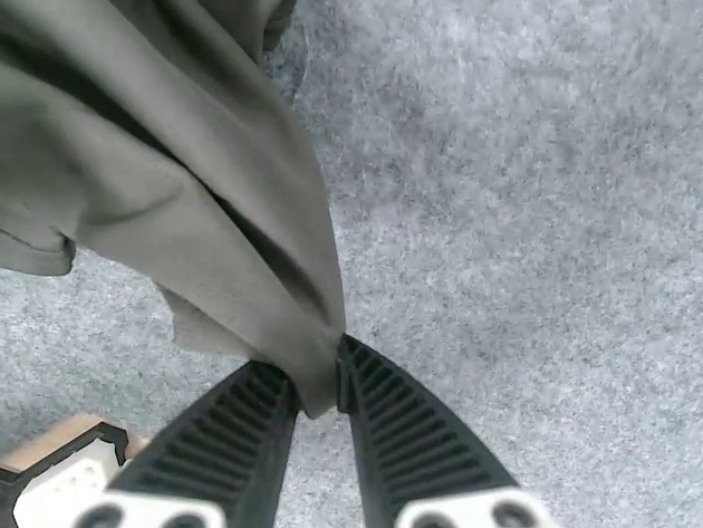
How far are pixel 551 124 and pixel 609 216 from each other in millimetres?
53

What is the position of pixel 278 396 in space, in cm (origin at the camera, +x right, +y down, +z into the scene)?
(-1.6, 2.9, 10.9)

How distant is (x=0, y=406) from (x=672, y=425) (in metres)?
0.359

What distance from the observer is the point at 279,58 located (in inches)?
8.22

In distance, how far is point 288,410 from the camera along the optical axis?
0.365 feet

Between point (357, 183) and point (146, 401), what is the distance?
0.501 ft

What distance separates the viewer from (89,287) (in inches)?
9.39

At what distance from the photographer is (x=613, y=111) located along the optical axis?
0.721 ft

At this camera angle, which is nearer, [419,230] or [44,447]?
[419,230]

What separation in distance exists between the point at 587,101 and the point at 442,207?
0.077 metres

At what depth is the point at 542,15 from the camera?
20.6cm

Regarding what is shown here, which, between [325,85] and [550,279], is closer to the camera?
[325,85]

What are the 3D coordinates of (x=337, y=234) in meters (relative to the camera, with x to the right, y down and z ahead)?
(-0.006, -0.014, 0.234)

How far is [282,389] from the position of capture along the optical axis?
0.112m

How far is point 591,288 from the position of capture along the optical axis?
0.814ft

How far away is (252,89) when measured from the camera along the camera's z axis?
16.9cm

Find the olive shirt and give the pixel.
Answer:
(218, 219)

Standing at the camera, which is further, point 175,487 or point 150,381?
point 150,381
